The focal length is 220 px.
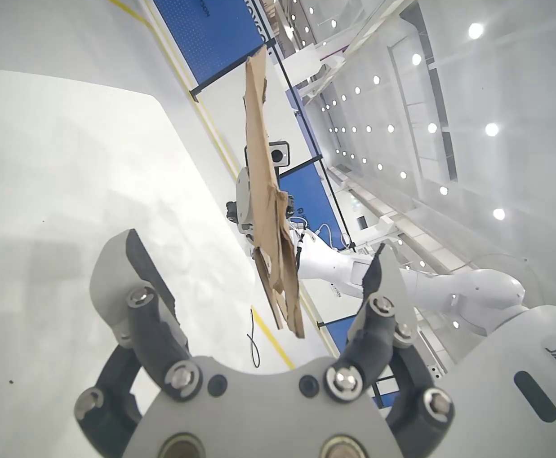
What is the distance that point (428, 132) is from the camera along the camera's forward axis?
4525 millimetres

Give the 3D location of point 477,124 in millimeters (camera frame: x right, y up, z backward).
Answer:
(3290, 1726, -3509)

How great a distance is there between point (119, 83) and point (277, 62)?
1801mm

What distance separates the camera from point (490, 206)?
388.2 cm

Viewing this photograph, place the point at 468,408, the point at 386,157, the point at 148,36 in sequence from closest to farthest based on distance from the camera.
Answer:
the point at 468,408 → the point at 148,36 → the point at 386,157

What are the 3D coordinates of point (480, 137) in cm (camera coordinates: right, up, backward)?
(337.3, 152.5, -355.0)

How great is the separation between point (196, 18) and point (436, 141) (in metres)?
4.72

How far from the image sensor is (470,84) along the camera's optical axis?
3302 millimetres

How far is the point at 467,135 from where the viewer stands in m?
3.75

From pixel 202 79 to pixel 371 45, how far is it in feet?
14.68

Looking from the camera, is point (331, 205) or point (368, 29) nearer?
point (331, 205)

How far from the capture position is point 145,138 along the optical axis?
1.389 ft

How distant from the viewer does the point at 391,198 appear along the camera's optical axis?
632.7 cm

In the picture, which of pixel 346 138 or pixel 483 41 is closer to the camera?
pixel 483 41

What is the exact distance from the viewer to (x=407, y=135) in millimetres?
5059

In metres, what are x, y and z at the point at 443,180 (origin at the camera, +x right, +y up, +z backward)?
(3.558, 1.040, -4.688)

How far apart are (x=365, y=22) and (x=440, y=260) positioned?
201.02 inches

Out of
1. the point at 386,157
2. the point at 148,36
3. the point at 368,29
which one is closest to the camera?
the point at 148,36

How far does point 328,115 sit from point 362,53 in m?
1.75

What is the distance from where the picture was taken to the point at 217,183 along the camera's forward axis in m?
2.44

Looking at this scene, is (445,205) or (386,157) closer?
(445,205)

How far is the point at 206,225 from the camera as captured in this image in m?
0.53

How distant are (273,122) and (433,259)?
184.22 inches
